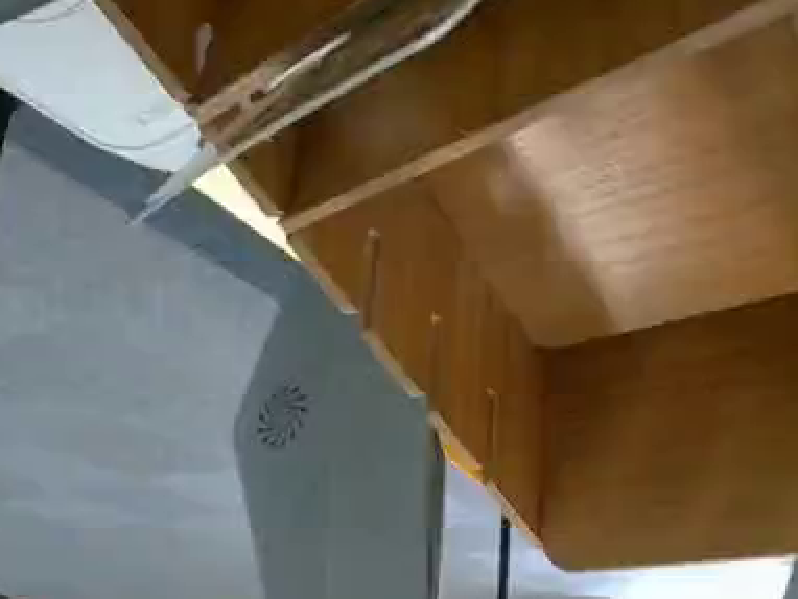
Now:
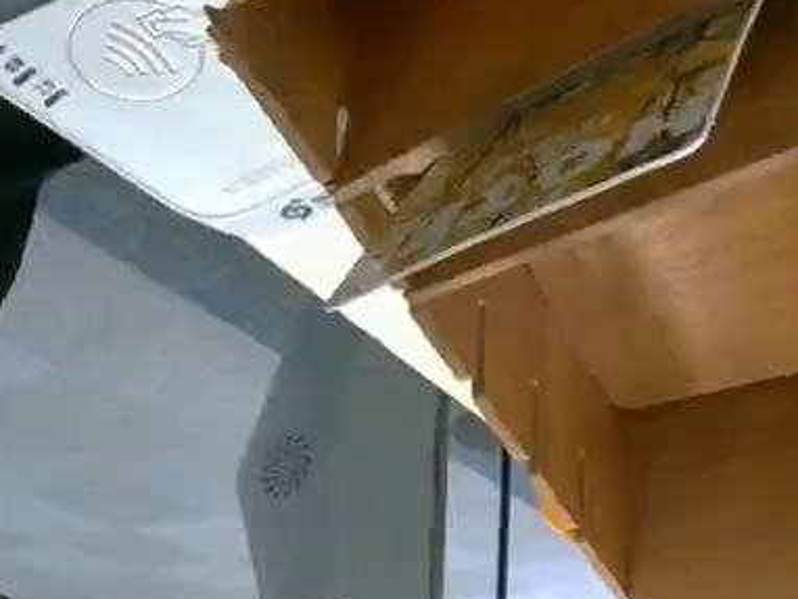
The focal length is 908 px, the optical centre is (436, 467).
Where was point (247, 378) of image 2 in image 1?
[246, 327]
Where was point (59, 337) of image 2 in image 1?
[60, 287]
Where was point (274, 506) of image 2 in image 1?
[269, 456]
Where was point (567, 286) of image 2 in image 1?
[478, 221]
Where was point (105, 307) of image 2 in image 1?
[105, 257]
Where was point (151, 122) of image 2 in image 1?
[47, 47]
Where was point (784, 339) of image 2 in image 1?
[699, 275]
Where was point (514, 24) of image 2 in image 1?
out of view
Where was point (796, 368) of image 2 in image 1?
[714, 306]
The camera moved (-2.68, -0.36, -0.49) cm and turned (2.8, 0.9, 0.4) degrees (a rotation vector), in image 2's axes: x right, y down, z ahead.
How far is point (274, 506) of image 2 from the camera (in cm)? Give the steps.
Match in image 1: (269, 456)
Lens distortion: small
With the camera's turn undone = (269, 456) rotated by (-2.8, -0.9, -0.4) degrees = (254, 502)
Disparity in x = 254 - 274 = -20 px
Pixels from centre = 254 - 436 = -182 px
Depth = (focal length · move right - pixels from centre · move ahead) / disparity = (908 · (-2.68) - (-182) · (-0.49)) / (-20) = (-2433.44 - 89.18) / (-20) = -2522.62 / (-20) = 126.1 cm
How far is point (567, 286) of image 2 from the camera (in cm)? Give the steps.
Match in image 1: (478, 221)
Lens distortion: small
With the camera's turn undone = (478, 221) rotated by (-2.8, -0.9, -0.4) degrees = (462, 268)
Disparity in x = 462 - 567 = -105 px
Pixels from centre = 462 - 436 = 26 px
Depth = (focal length · move right - pixels from centre · move ahead) / disparity = (908 · (-2.68) - 26 · (-0.49)) / (-105) = (-2433.44 - (-12.74)) / (-105) = -2420.7 / (-105) = 23.1 cm
